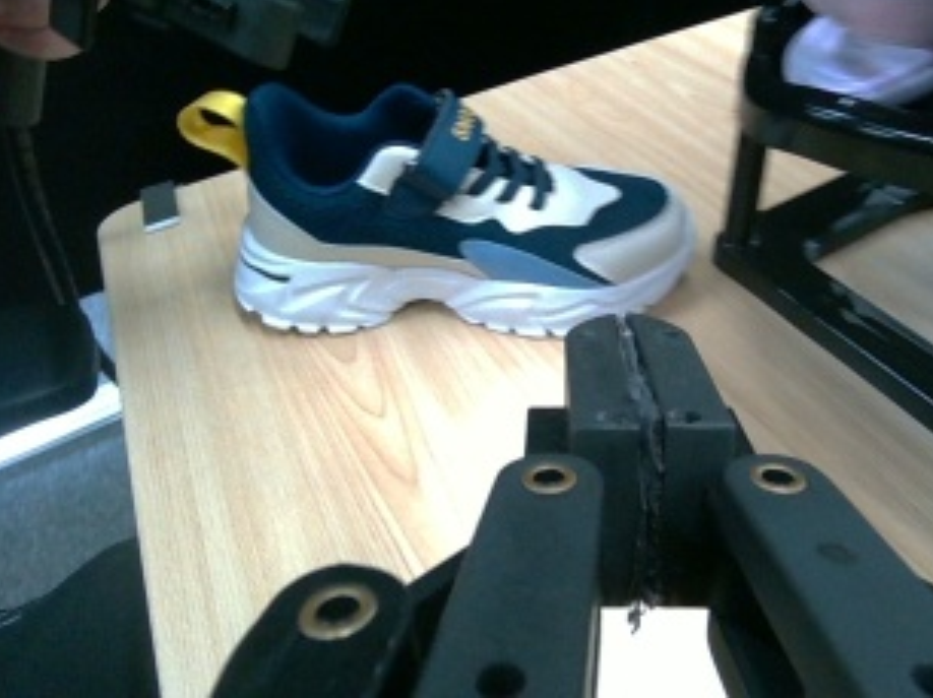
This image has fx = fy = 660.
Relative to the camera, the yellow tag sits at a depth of 29 cm.
